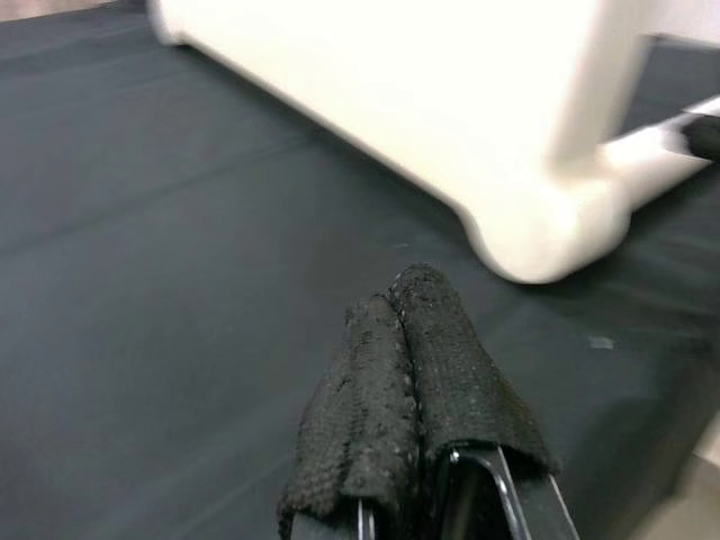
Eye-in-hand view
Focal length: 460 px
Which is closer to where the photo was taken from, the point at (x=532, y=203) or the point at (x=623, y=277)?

the point at (x=532, y=203)

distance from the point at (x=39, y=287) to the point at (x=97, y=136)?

around 165 mm

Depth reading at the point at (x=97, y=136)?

around 339 mm

